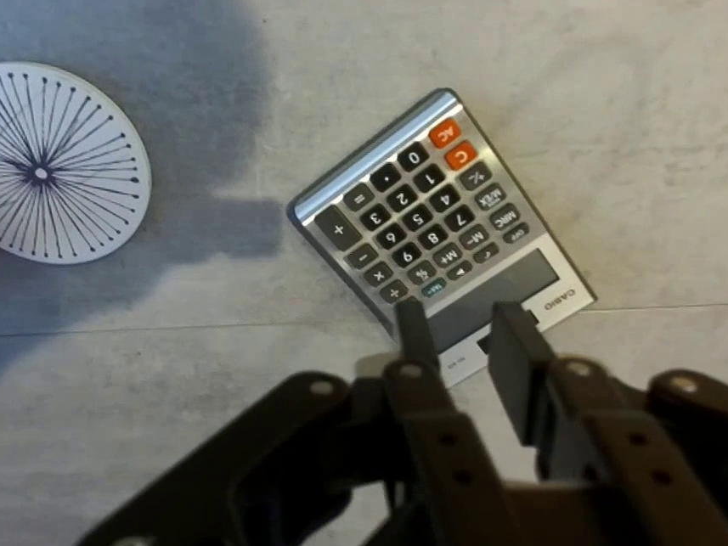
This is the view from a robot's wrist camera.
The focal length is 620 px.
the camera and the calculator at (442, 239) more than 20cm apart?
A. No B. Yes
B.
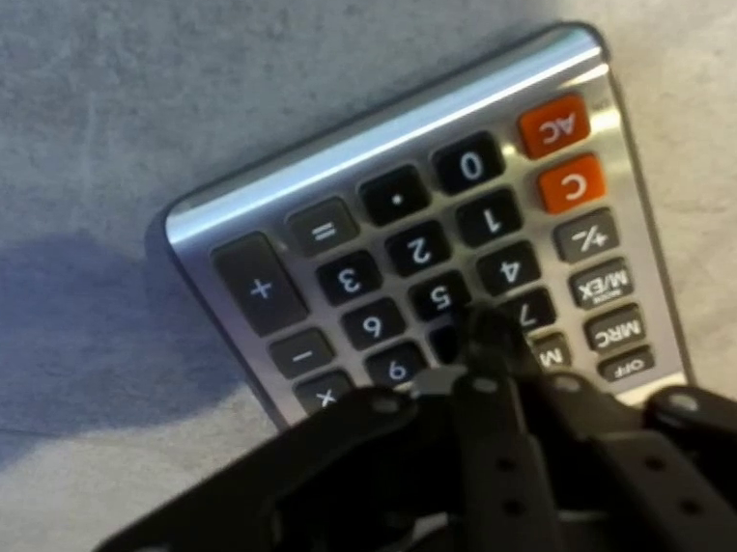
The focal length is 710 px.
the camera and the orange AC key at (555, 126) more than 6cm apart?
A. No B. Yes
B.
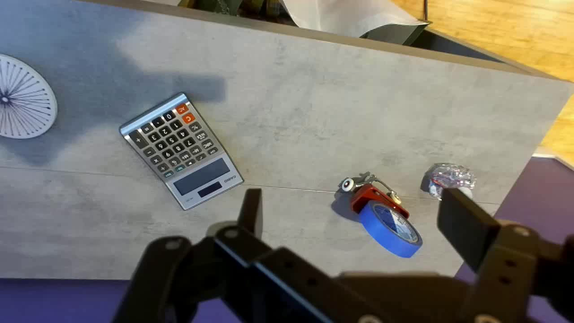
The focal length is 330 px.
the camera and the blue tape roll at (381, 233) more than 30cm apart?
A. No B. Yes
B.
